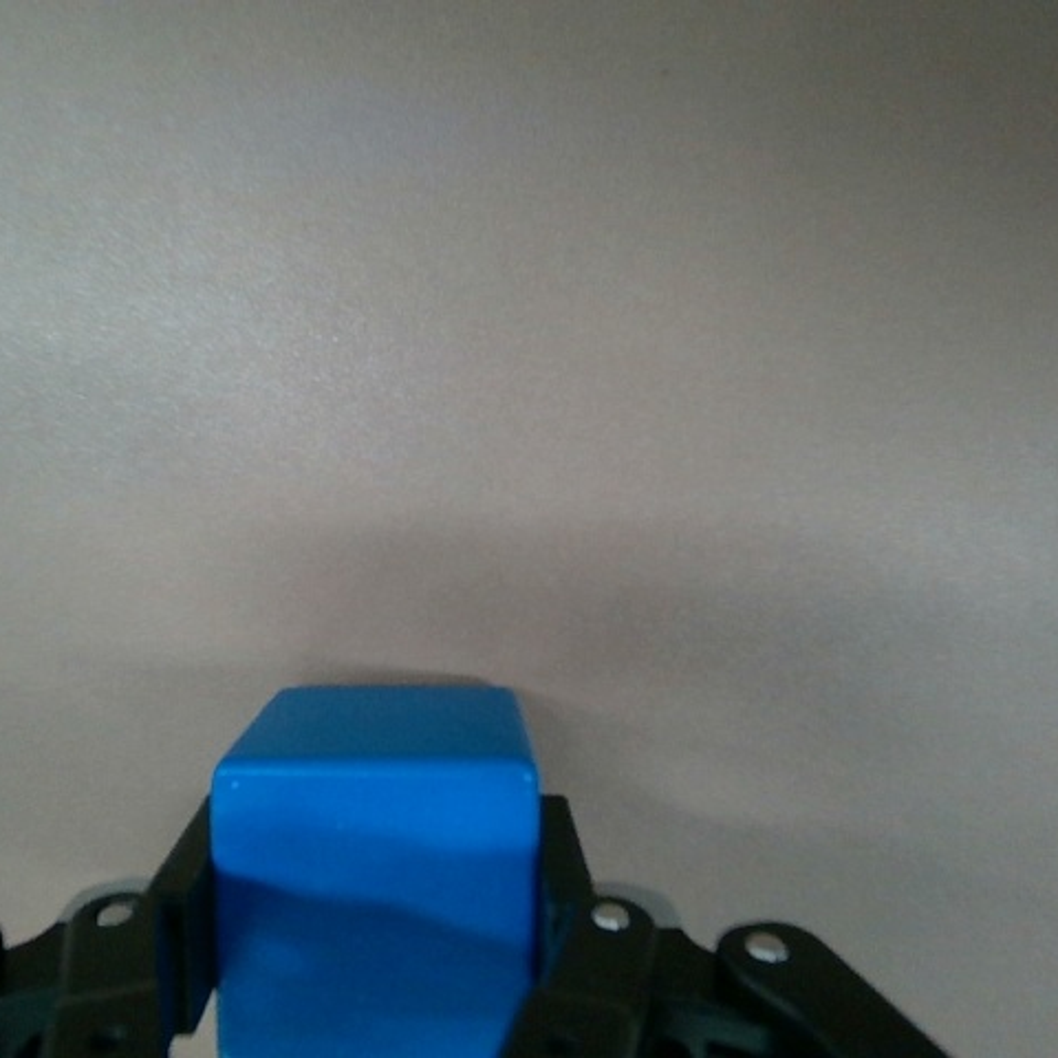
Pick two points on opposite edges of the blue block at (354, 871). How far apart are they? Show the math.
True span ≈ 4.8 cm
Edge pixels: (217, 871), (536, 871)
Span in pixels = 536 - 217 = 319 px
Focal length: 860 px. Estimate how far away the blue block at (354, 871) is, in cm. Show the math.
Distance = focal length · true span / span in pixels = 860 · 4.8 / 319 = 12.9 cm
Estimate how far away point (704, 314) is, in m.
0.17
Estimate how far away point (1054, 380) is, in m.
0.17
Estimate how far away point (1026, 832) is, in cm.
17.9
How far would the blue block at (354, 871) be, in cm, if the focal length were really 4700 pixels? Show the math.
Distance = focal length · true span / span in pixels = 4700 · 4.8 / 319 = 70.7 cm
